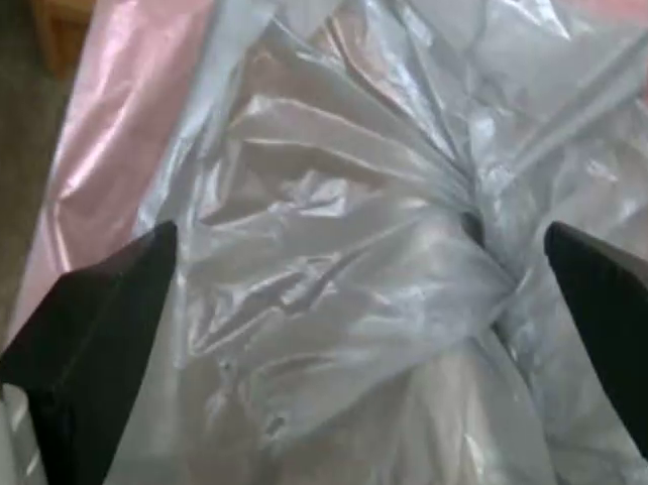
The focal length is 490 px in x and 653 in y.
What distance is the spot at pixel <54, 107> from the camera at?
1) 268 millimeters
2) 450 millimeters
=> 2)
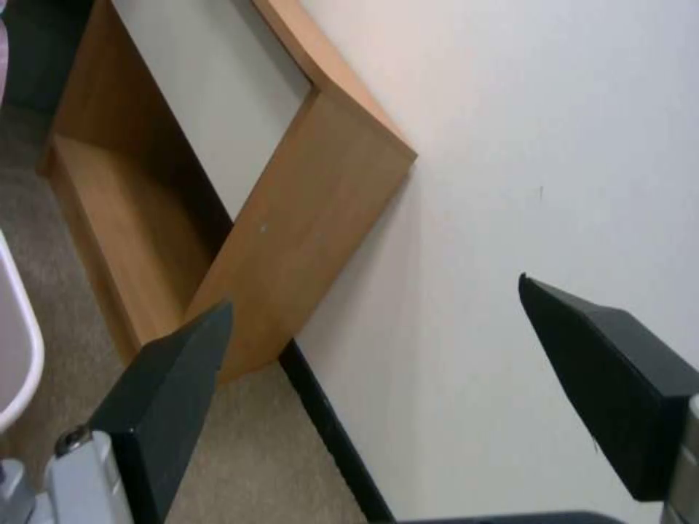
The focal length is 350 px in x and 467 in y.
What distance is the spot at pixel <510, 431> from the camera at?
1) 137 millimeters
2) 66 millimeters
3) 591 millimeters
4) 285 millimeters
=> 3)
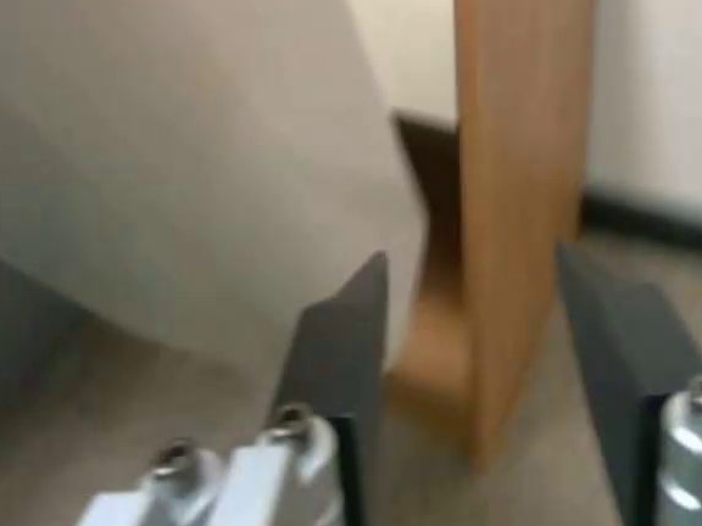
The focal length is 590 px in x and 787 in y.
What distance is the table at <521, 99> from the camera at?
1) 693 millimeters
2) 469 millimeters
=> 2)
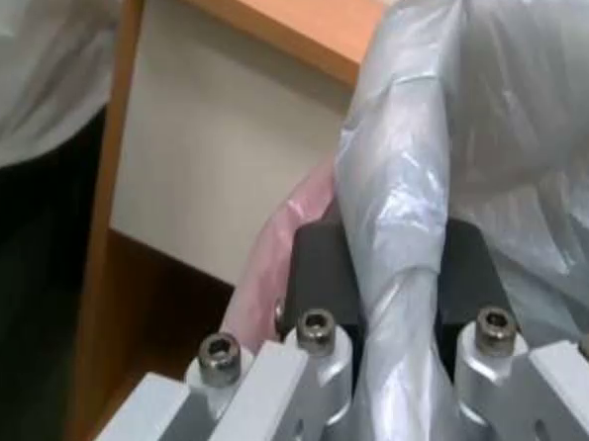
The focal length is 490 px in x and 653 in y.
What distance is the spot at pixel <262, 115> from the camera at?
1) 172 millimeters
2) 337 millimeters
=> 2)
